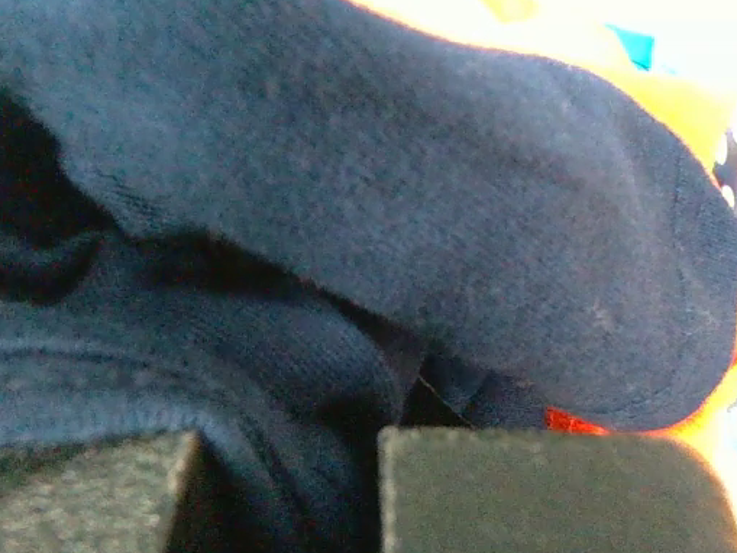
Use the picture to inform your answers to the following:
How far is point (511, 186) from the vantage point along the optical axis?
6.7cm

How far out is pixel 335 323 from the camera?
0.220 feet

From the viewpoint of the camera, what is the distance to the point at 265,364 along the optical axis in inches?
2.48

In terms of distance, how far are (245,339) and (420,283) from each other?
0.02 metres

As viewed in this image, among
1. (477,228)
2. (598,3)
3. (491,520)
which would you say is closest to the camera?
(491,520)

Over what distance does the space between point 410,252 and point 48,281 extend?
0.141 feet

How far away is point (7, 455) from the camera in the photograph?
0.03 m

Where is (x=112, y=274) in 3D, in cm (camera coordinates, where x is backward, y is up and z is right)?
(-6.6, 0.0, -3.0)

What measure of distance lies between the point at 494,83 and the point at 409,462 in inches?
1.91

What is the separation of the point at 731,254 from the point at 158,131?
0.10 m

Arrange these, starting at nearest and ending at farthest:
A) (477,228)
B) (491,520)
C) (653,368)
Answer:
(491,520) → (477,228) → (653,368)

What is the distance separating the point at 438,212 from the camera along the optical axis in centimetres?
6.5

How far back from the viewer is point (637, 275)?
8.1 cm

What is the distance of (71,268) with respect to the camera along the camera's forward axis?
0.222ft

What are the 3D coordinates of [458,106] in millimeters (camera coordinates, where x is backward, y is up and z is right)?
(-63, 19, 10)

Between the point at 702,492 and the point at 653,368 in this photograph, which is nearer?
the point at 702,492

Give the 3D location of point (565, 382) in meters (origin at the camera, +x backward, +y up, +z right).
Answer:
(-0.082, -0.016, 0.029)

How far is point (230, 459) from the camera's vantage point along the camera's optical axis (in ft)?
0.14

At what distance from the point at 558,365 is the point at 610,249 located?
0.02m

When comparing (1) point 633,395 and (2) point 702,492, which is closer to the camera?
(2) point 702,492

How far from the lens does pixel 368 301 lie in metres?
0.07

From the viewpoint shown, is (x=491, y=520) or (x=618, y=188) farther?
(x=618, y=188)

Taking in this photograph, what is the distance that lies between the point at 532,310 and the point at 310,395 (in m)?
0.03
